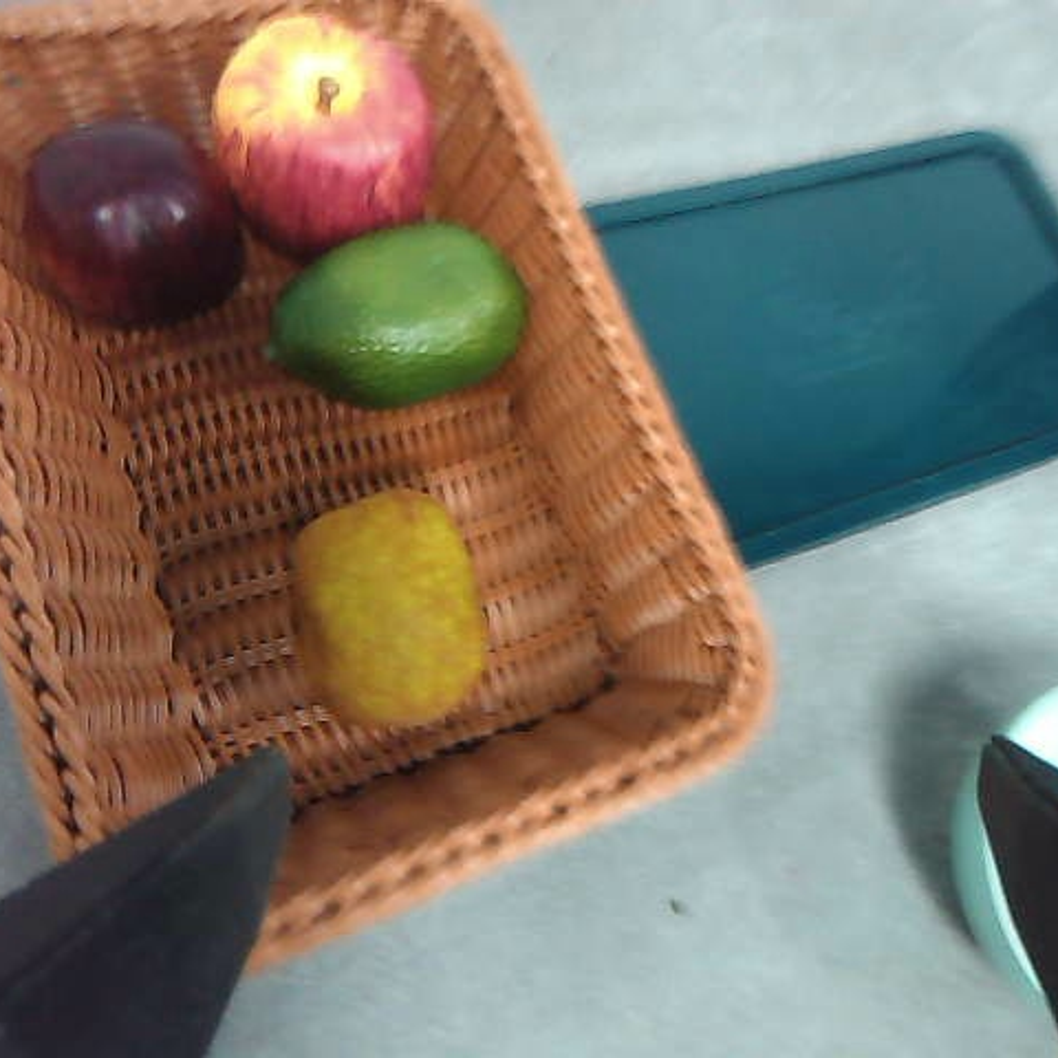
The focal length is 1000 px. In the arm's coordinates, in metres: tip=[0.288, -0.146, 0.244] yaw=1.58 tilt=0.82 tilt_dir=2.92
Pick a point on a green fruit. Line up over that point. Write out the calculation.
Green fruit: at (404, 314)
Going straight down, the gripper lands at: (484, 909)
Offset right in the picture ≈ -0.041 m
Offset up in the picture ≈ 0.170 m
Picture right, in the arm's axes = (cos(yaw), sin(yaw)) = (cos(1.58), sin(1.58)) = (-0.009, 1.000)
Picture up, in the arm's axes = (-sin(yaw), cos(yaw)) = (-1.000, -0.009)
Move = offset right · picture right + offset up · picture up = -0.041 · (-0.009, 1.000) + 0.170 · (-1.000, -0.009) = (-0.170, -0.043) m
New position = tip + move = (0.288, -0.146) + (-0.170, -0.043) = (0.118, -0.189) m
Distance to move = √((-0.170)² + (-0.043)²) = 0.175 m
Lined up already (within 0.02 m)? 0.175 ≥ 0.02, so no
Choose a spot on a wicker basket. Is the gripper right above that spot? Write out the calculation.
Wicker basket: at (644, 574)
Going straight down, the gripper lands at: (484, 909)
Offset right in the picture ≈ 0.043 m
Offset up in the picture ≈ 0.102 m
Picture right, in the arm's axes = (cos(yaw), sin(yaw)) = (cos(1.58), sin(1.58)) = (-0.009, 1.000)
Picture up, in the arm's axes = (-sin(yaw), cos(yaw)) = (-1.000, -0.009)
Move = offset right · picture right + offset up · picture up = 0.043 · (-0.009, 1.000) + 0.102 · (-1.000, -0.009) = (-0.102, 0.042) m
New position = tip + move = (0.288, -0.146) + (-0.102, 0.042) = (0.186, -0.104) m
Distance to move = √((-0.102)² + 0.042²) = 0.110 m
Lined up (within 0.02 m)? 0.110 ≥ 0.02, so no
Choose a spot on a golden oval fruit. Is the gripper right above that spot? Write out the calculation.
Golden oval fruit: at (391, 607)
Going straight down, the gripper lands at: (484, 909)
Offset right in the picture ≈ -0.036 m
Offset up in the picture ≈ 0.076 m
Picture right, in the arm's axes = (cos(yaw), sin(yaw)) = (cos(1.58), sin(1.58)) = (-0.009, 1.000)
Picture up, in the arm's axes = (-sin(yaw), cos(yaw)) = (-1.000, -0.009)
Move = offset right · picture right + offset up · picture up = -0.036 · (-0.009, 1.000) + 0.076 · (-1.000, -0.009) = (-0.076, -0.037) m
New position = tip + move = (0.288, -0.146) + (-0.076, -0.037) = (0.212, -0.183) m
Distance to move = √((-0.076)² + (-0.037)²) = 0.085 m
Lined up (within 0.02 m)? 0.085 ≥ 0.02, so no
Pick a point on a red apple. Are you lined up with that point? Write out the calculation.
Red apple: at (325, 102)
Going straight down, the gripper lands at: (484, 909)
Offset right in the picture ≈ -0.071 m
Offset up in the picture ≈ 0.230 m
Picture right, in the arm's axes = (cos(yaw), sin(yaw)) = (cos(1.58), sin(1.58)) = (-0.009, 1.000)
Picture up, in the arm's axes = (-sin(yaw), cos(yaw)) = (-1.000, -0.009)
Move = offset right · picture right + offset up · picture up = -0.071 · (-0.009, 1.000) + 0.230 · (-1.000, -0.009) = (-0.229, -0.073) m
New position = tip + move = (0.288, -0.146) + (-0.229, -0.073) = (0.059, -0.219) m
Distance to move = √((-0.229)² + (-0.073)²) = 0.240 m
Lined up (within 0.02 m)? 0.240 ≥ 0.02, so no
